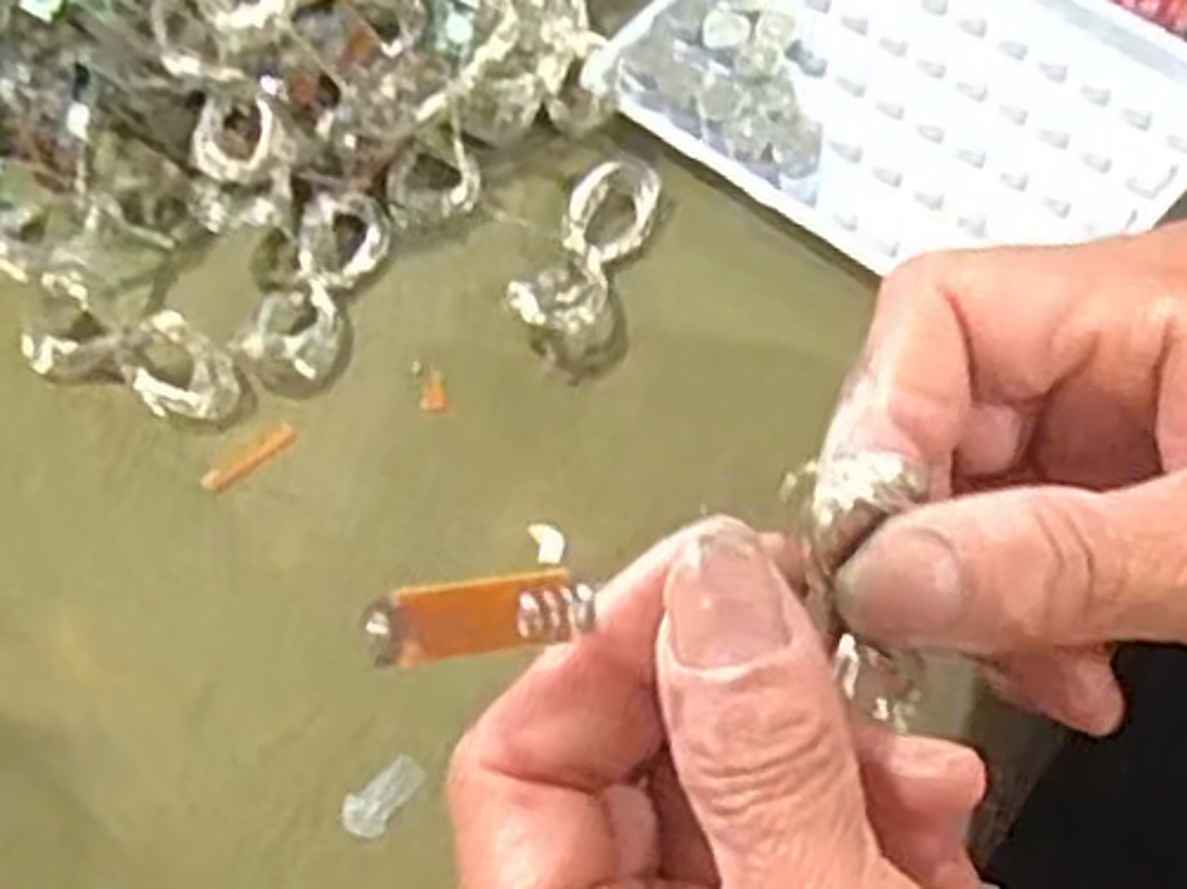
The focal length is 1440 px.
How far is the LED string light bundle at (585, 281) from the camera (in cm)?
31.4
